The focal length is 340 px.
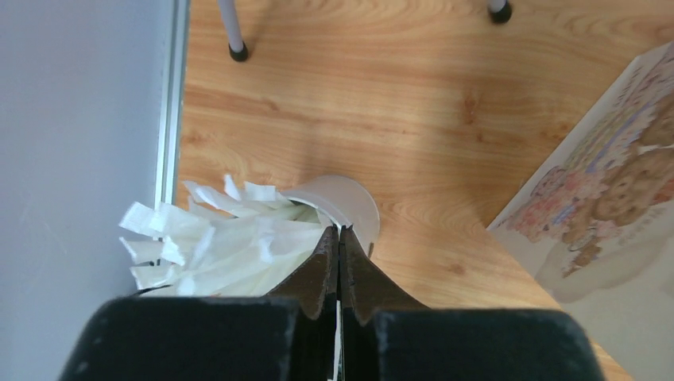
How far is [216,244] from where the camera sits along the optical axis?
18.8 centimetres

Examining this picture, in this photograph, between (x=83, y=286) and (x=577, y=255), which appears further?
(x=83, y=286)

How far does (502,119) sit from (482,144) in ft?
0.102

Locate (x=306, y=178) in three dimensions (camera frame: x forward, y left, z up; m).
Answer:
(0.390, 0.042, 0.018)

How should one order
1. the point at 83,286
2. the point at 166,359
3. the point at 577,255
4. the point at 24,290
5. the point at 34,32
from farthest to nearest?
1. the point at 83,286
2. the point at 24,290
3. the point at 34,32
4. the point at 577,255
5. the point at 166,359

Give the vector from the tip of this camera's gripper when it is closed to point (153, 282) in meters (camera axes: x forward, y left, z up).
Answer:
(0.049, 0.109, -0.034)

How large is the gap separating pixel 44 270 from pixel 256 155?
0.815 feet

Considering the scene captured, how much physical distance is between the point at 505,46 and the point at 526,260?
0.211 meters

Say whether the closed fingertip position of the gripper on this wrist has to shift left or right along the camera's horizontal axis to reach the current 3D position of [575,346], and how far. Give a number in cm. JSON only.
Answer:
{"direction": "right", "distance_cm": 2.3}

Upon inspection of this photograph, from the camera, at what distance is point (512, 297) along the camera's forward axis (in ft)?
1.195

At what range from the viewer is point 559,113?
1.085 ft

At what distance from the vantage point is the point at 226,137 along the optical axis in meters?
0.402

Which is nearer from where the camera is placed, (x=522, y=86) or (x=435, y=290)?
(x=522, y=86)

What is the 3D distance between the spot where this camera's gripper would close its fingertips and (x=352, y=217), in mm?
119

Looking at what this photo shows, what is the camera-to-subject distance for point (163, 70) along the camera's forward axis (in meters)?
0.456

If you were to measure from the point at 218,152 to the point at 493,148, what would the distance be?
306 mm

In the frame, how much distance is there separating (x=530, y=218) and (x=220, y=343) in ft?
1.009

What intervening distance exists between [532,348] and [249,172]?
0.394m

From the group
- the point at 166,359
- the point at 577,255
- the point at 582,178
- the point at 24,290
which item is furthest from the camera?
the point at 24,290

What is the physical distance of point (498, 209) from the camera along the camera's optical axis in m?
0.355

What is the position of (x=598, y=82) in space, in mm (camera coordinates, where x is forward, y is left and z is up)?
(320, -241, 105)

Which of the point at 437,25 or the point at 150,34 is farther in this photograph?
the point at 150,34

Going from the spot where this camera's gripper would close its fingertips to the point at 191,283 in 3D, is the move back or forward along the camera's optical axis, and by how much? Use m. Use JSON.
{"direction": "forward", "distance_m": 0.029}

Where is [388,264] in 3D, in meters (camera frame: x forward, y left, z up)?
(0.386, -0.050, -0.080)

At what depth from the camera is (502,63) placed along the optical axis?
0.334m

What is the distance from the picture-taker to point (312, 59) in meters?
0.370

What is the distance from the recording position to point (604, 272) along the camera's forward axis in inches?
6.84
